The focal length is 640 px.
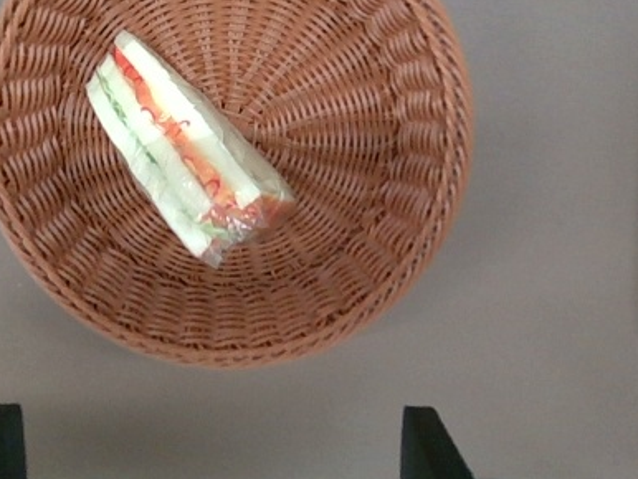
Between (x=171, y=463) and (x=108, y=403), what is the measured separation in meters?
0.07

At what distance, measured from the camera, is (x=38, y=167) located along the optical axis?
0.39 m

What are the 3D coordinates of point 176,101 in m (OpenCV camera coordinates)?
(-0.076, -0.074, 0.334)

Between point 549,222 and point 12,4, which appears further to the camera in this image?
point 549,222

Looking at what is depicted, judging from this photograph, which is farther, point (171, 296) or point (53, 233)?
point (171, 296)

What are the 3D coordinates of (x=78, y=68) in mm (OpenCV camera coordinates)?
(-152, -108, 389)

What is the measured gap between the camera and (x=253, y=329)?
42.8 centimetres

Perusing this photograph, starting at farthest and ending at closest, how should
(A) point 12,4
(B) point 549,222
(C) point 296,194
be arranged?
(B) point 549,222
(C) point 296,194
(A) point 12,4

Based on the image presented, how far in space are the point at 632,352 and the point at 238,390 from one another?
0.30m

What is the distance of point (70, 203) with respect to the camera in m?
0.41

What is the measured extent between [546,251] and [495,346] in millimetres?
80

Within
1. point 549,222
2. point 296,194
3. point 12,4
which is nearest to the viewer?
point 12,4

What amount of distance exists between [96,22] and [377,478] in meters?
0.40

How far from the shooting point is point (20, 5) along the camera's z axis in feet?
1.10

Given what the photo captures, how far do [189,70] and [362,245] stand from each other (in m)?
0.16

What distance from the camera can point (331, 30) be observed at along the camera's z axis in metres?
0.40

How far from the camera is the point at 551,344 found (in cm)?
49.9

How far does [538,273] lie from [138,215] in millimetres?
288

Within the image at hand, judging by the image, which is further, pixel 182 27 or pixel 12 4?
pixel 182 27

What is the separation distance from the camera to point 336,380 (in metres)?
0.49

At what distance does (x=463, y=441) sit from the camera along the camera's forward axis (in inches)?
20.43

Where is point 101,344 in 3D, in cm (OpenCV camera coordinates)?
(-16.1, 7.7, 46.5)

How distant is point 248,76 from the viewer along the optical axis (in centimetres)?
39.7
